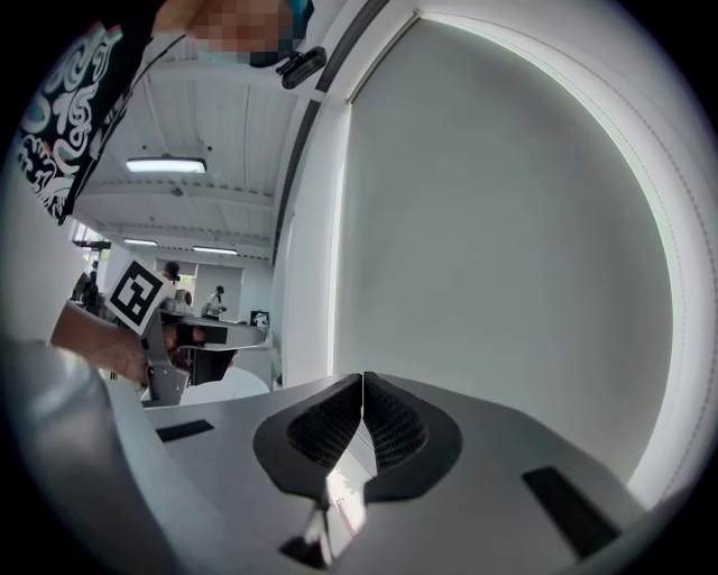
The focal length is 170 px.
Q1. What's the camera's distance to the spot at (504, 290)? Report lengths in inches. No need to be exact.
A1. It's 7 inches away.

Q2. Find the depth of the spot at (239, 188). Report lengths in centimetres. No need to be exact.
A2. The depth is 217 centimetres.

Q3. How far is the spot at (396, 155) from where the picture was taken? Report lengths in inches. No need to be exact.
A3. It's roughly 15 inches from the lens.

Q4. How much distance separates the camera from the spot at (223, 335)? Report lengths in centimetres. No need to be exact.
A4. Roughly 16 centimetres from the viewpoint.

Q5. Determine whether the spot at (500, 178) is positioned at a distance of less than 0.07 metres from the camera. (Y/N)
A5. N.

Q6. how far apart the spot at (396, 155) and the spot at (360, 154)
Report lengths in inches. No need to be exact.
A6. My estimate is 12 inches.

